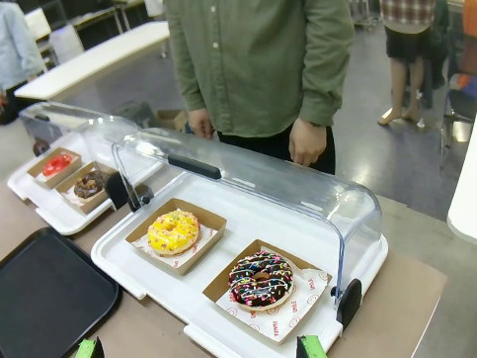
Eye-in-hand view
In this photo, the way the black tray at (45,297) must go, left or right, to reach the yellow donut at (173,232) is right.
In this picture, the yellow donut at (173,232) is positioned, with respect to the dark sprinkled donut at (260,280), to the left.
